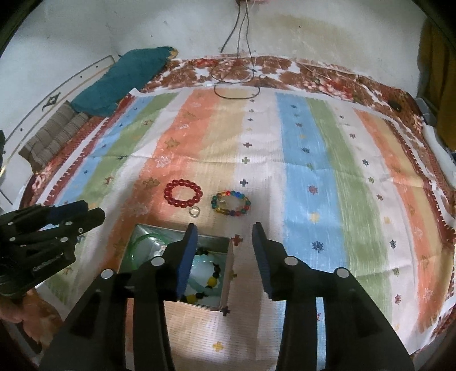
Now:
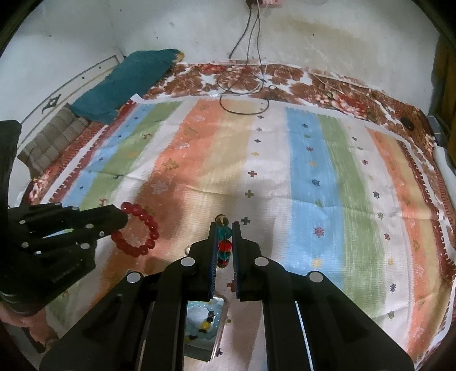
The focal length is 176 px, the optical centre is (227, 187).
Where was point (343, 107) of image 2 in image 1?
[330, 91]
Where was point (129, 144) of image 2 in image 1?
[132, 130]
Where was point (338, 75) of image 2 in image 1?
[325, 63]
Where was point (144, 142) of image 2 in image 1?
[145, 127]
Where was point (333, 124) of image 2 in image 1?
[321, 105]
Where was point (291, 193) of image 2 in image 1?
[284, 158]
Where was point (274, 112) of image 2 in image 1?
[265, 96]
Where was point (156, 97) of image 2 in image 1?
[153, 90]
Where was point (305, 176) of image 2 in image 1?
[296, 146]
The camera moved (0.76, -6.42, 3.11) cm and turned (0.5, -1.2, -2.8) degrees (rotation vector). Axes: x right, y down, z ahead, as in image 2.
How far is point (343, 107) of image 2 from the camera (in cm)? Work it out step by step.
Same point in image 1: (330, 91)
Lens distortion: too large to triangulate
Depth by eye ≈ 57.0 cm
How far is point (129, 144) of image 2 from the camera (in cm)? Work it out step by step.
Same point in image 1: (132, 130)
Lens distortion: too large to triangulate
Depth by eye ≈ 46.4 cm
